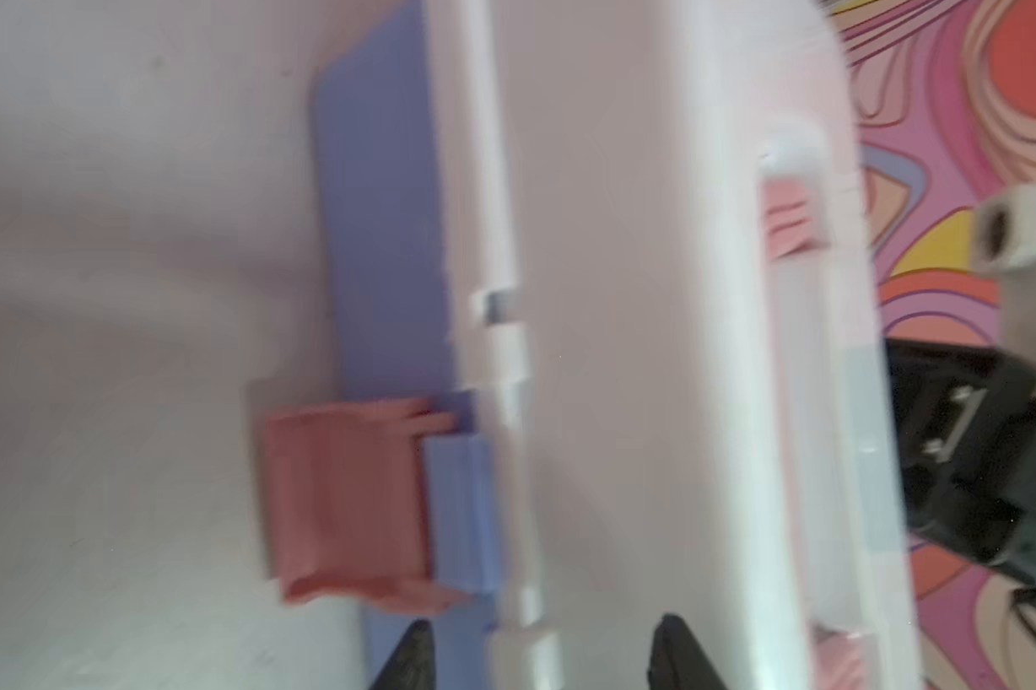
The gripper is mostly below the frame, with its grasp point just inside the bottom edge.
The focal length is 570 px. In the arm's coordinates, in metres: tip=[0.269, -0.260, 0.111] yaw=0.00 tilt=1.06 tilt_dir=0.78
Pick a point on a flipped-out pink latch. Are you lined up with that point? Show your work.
Flipped-out pink latch: pixel (341, 456)
Going straight down, the gripper lands at: (254, 582)
Gap right in the picture ≈ 0.003 m
Gap up in the picture ≈ 0.031 m
Picture right, in the arm's axes = (cos(yaw), sin(yaw)) = (cos(0.00), sin(0.00)) = (1.000, 0.000)
Picture up, in the arm's axes = (-sin(yaw), cos(yaw)) = (0.000, 1.000)
Move = gap right · picture right + gap up · picture up = 0.003 · (1.000, 0.000) + 0.031 · (0.000, 1.000) = (0.003, 0.031) m
Goal = tip + move = (0.269, -0.260) + (0.003, 0.031) = (0.272, -0.229) m
Length of the move = √(0.003² + 0.031²) = 0.031 m
Lined up (within 0.02 m)? 0.031 ≥ 0.02, so no
